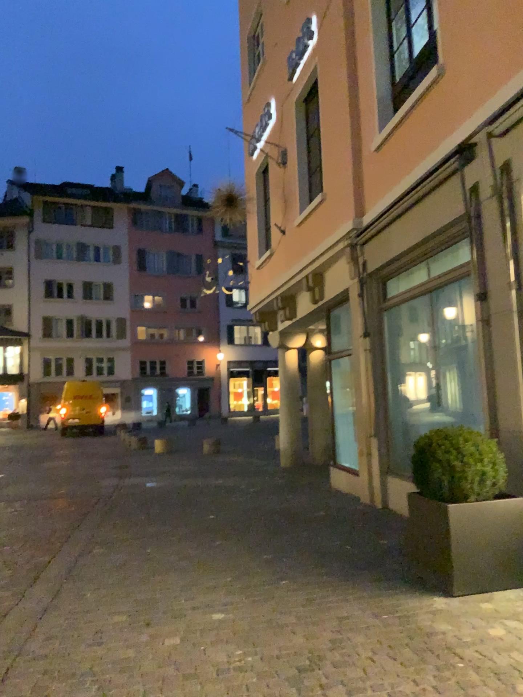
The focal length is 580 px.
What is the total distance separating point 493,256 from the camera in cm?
453

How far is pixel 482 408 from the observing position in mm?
4684

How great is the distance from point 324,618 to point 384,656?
0.60m

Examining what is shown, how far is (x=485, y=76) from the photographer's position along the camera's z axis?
4.44 m

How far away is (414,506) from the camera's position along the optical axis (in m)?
4.20

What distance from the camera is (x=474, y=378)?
4.78 m

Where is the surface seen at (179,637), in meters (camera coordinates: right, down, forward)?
(-0.46, 1.69, 3.31)

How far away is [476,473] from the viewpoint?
3943mm

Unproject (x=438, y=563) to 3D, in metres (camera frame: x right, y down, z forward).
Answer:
(1.19, 1.49, 3.88)

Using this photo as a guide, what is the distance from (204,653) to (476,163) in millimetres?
3933

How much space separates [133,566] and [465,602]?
8.68 ft

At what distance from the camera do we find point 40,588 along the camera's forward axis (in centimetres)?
435

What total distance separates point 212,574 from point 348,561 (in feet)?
3.56

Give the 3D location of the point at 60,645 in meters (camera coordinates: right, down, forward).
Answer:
(-1.15, 1.74, 3.32)

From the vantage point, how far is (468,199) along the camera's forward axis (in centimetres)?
469

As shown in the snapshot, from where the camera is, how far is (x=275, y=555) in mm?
4930
